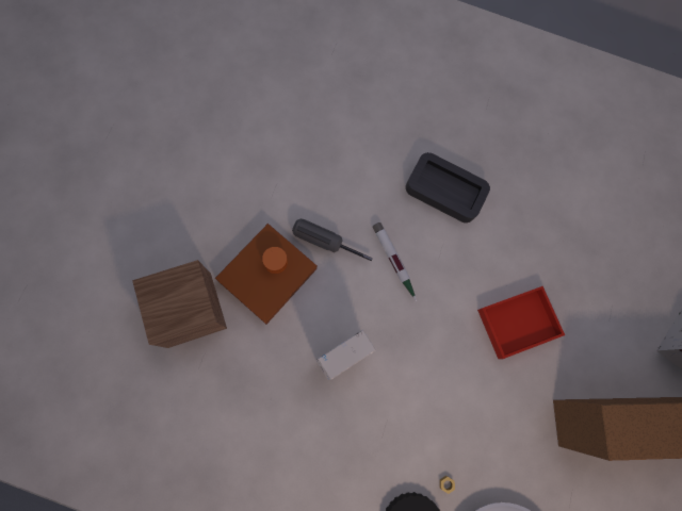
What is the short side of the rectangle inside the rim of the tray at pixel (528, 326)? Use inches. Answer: 2 inches
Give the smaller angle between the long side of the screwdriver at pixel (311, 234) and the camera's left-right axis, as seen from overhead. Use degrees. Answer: 24 deg
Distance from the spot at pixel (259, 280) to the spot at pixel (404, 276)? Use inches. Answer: 6 inches
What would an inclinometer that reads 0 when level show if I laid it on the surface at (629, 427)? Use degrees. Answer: 0 deg
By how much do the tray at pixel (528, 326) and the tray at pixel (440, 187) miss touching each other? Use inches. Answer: 4 inches
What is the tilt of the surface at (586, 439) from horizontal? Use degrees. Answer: 90 deg
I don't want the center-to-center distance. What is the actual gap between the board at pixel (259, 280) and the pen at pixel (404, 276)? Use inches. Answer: 3 inches
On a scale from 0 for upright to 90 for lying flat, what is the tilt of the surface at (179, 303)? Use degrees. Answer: 90 deg
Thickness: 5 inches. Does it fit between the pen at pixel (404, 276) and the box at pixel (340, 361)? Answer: No
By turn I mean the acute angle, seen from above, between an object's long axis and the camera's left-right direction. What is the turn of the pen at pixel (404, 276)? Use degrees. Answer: 64 deg
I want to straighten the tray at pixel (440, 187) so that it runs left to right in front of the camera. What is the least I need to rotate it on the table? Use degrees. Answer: 28 deg
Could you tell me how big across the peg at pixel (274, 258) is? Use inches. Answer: 1 inch
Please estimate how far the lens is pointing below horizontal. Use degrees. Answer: 76 deg
